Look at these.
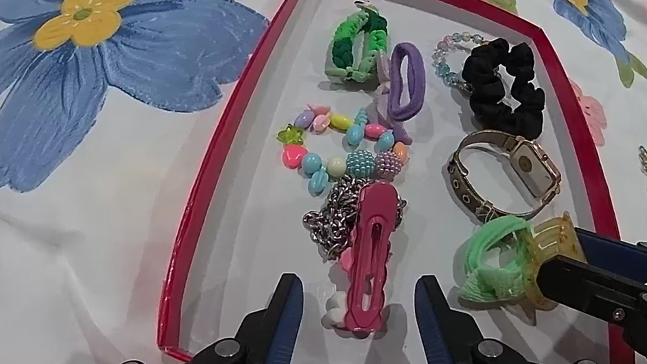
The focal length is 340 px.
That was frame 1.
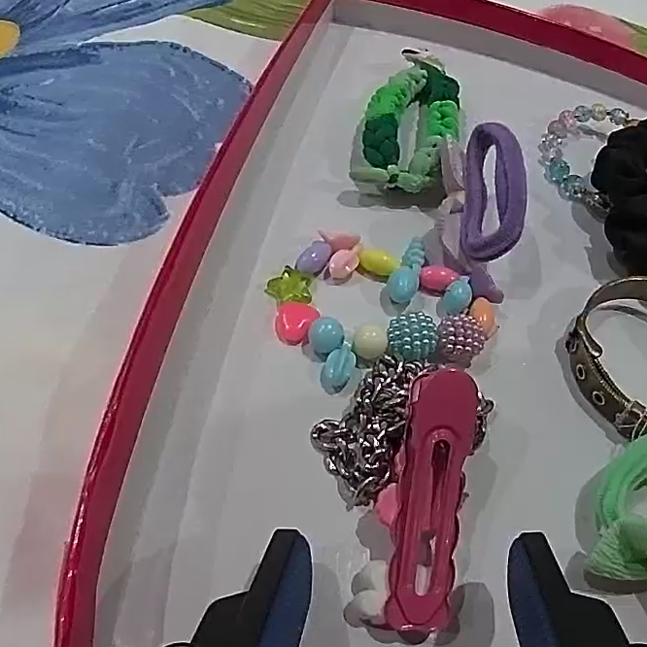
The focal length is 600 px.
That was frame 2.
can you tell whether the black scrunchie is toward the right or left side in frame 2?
right
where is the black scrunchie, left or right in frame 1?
right
